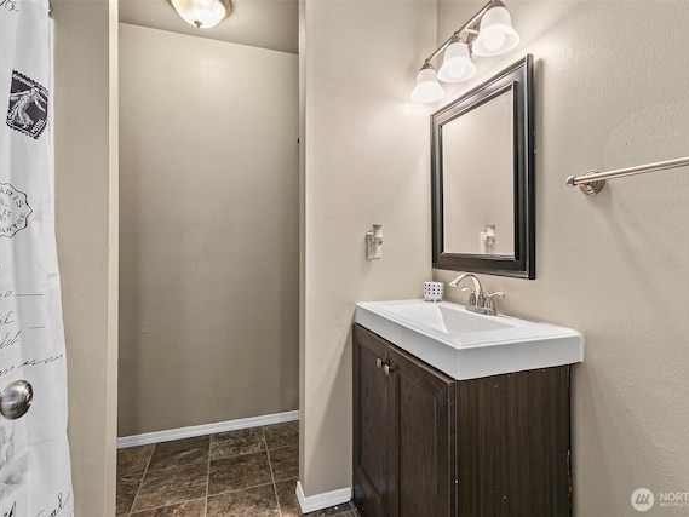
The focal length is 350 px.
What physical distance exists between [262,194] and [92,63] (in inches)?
49.7

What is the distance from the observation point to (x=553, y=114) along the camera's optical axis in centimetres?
118

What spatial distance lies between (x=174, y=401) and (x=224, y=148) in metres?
1.71

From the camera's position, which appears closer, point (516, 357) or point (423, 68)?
point (516, 357)

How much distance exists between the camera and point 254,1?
6.42 ft

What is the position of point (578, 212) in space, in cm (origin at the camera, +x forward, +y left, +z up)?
(110, -76, 15)

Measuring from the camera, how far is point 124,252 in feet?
7.20

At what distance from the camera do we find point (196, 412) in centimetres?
234

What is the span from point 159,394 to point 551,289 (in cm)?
233

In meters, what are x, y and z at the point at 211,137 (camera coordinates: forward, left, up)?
(2.35, 0.89, 0.81)

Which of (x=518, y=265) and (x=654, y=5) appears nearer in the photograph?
(x=654, y=5)

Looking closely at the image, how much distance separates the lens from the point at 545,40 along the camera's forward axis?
47.9 inches

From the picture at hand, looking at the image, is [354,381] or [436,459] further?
[354,381]

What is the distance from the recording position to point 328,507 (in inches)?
65.8

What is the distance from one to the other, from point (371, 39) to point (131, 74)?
1.52m

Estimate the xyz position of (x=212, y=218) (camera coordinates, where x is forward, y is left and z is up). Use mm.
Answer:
(2360, 889, 270)

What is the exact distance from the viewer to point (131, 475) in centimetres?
194

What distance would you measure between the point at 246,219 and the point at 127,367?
119 cm

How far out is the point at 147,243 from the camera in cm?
223

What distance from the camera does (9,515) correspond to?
0.74 meters

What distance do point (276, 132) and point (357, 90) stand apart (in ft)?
3.06

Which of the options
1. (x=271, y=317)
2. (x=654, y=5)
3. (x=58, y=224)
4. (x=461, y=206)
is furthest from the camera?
(x=271, y=317)

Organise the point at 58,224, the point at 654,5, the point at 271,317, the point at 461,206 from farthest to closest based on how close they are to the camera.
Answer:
the point at 271,317 → the point at 461,206 → the point at 58,224 → the point at 654,5
